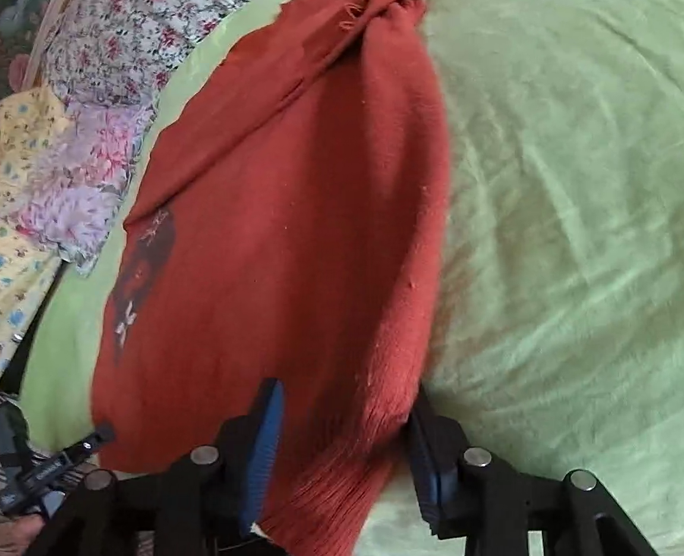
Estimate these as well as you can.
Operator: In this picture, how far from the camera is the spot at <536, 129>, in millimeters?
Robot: Approximately 111 millimeters.
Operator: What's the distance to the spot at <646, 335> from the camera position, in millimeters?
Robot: Approximately 66 millimeters.
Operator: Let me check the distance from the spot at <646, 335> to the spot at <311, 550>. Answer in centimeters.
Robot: Approximately 12.3 centimeters.
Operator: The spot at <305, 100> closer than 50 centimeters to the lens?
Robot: Yes.
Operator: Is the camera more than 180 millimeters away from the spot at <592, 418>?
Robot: No.
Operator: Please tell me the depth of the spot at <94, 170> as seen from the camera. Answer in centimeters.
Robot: Approximately 59.1 centimeters.
